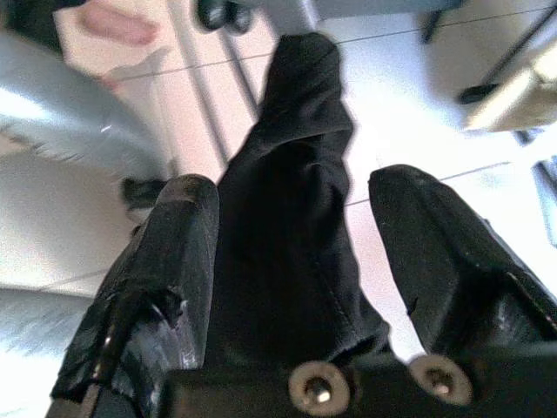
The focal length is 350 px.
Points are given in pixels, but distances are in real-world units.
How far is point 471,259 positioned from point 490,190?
1.04 m

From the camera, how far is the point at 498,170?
963 millimetres

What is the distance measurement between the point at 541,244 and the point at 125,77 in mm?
1186

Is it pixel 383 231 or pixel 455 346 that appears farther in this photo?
pixel 383 231

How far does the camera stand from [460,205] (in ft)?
0.23

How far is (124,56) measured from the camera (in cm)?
96.1

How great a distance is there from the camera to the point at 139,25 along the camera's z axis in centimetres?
84.9

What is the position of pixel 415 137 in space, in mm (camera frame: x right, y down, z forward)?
(382, -187, 961)

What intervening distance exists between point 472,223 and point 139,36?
0.97m

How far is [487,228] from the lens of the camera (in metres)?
0.07

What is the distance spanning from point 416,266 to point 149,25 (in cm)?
97.3

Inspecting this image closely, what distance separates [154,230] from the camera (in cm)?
6.7

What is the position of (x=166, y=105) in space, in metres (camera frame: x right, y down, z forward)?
(-0.294, -0.259, 0.906)

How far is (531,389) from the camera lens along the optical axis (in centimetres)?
5.1

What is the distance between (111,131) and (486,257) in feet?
1.37

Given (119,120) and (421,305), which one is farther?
(119,120)

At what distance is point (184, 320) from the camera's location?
63mm

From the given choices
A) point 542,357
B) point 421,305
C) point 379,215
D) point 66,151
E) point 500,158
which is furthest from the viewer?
point 500,158

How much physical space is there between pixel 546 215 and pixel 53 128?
110.7 cm

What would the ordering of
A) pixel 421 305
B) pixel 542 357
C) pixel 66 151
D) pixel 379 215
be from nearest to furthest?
1. pixel 542 357
2. pixel 421 305
3. pixel 379 215
4. pixel 66 151

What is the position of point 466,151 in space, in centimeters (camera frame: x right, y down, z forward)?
(51.6, -14.4, 94.5)

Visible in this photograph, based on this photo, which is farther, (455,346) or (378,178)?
(378,178)

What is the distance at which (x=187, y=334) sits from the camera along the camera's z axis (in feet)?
0.21
